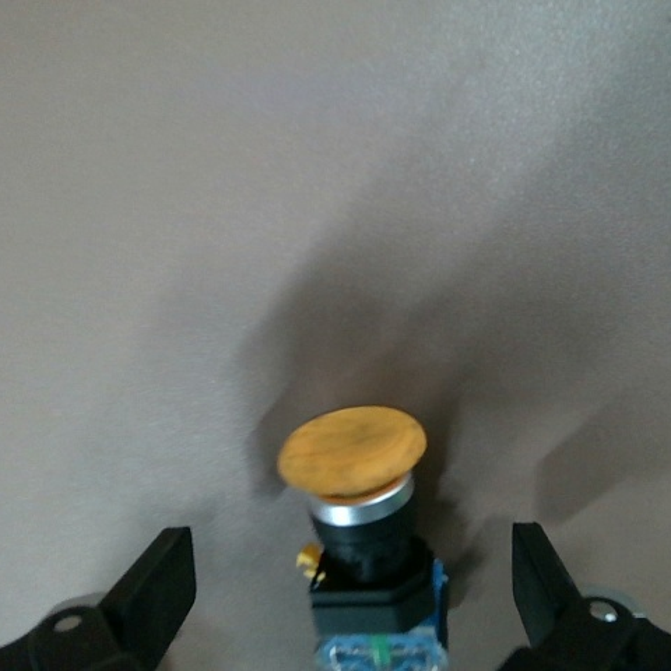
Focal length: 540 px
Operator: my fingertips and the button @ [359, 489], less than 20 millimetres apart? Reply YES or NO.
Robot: NO.
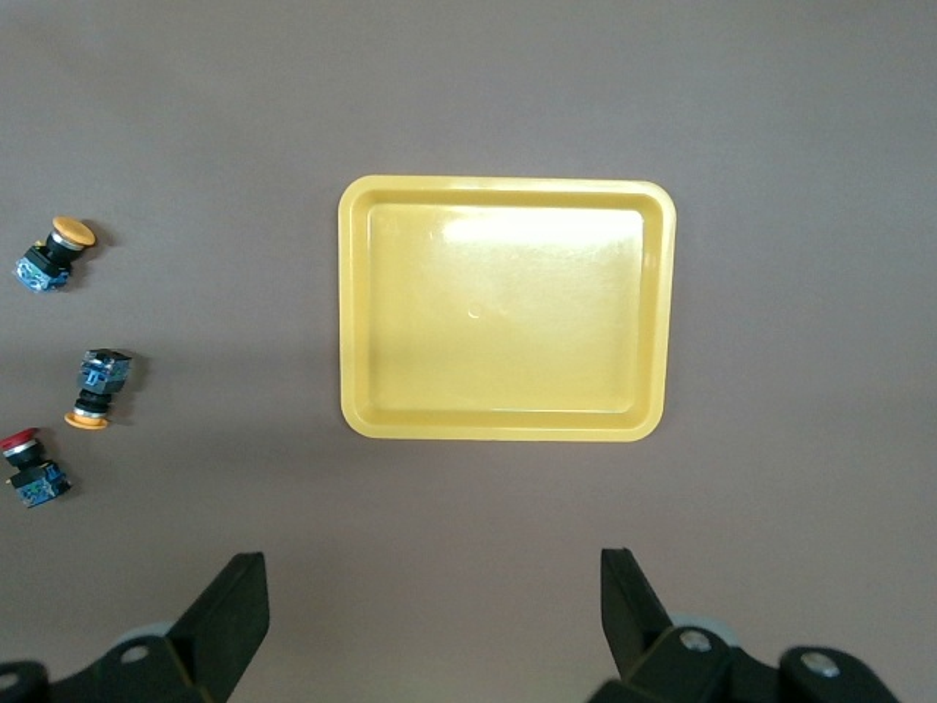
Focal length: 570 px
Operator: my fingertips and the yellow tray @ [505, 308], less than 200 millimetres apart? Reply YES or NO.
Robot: NO.
